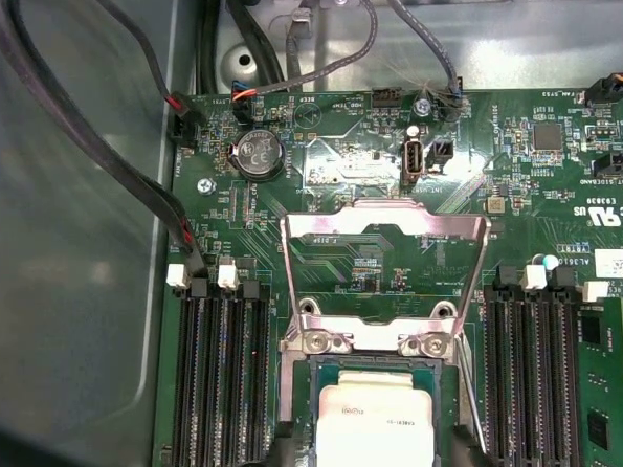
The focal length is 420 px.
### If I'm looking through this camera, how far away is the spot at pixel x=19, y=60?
Depth: 9.5 centimeters.

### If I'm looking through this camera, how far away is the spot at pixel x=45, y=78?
Depth: 9.9 centimeters.

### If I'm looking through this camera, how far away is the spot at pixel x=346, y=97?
Depth: 18.5 centimeters.

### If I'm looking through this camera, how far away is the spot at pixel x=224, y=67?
Depth: 21.2 centimeters.

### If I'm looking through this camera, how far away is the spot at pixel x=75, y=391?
Depth: 13.1 centimeters.

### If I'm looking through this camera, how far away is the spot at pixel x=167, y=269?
Depth: 17.9 centimeters.

